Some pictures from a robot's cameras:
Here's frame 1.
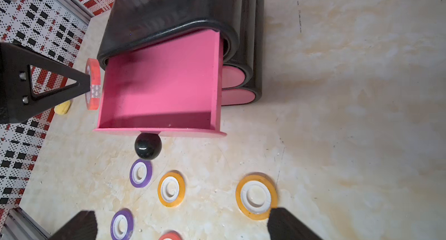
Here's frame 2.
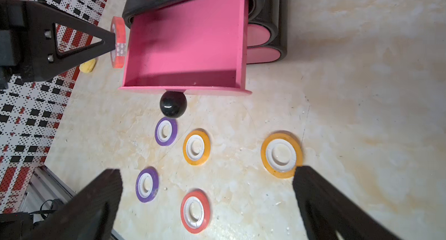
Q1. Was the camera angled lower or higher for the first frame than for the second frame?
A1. Higher.

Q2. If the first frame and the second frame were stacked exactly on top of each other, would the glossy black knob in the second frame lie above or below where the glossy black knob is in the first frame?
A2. Above.

